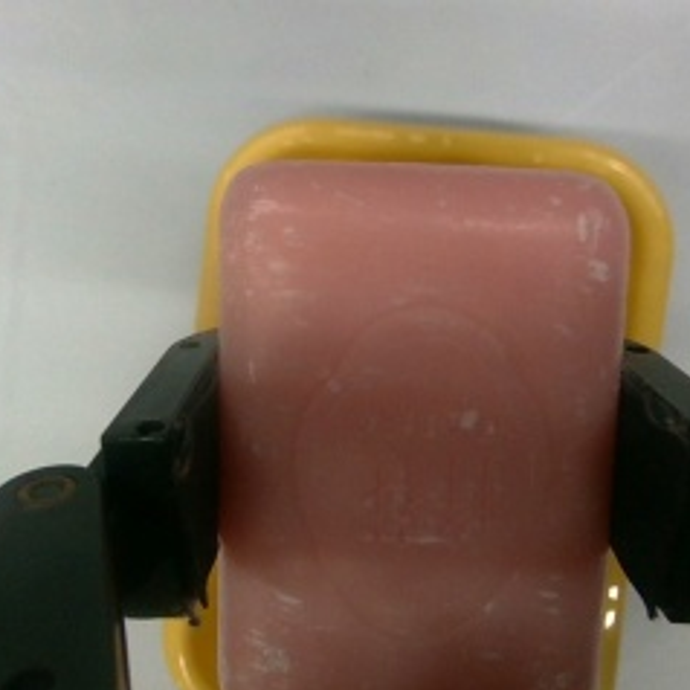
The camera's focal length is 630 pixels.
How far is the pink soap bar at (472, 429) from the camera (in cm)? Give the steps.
Real span ≈ 4.8 cm
Edge pixels: (224, 429), (613, 429)
Span in pixels = 613 - 224 = 389 px
Depth = focal length * real span / span in pixels = 630 * 4.8 / 389 = 7.8 cm
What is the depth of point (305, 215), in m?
0.072
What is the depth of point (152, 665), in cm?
17.1
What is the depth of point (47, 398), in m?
0.172
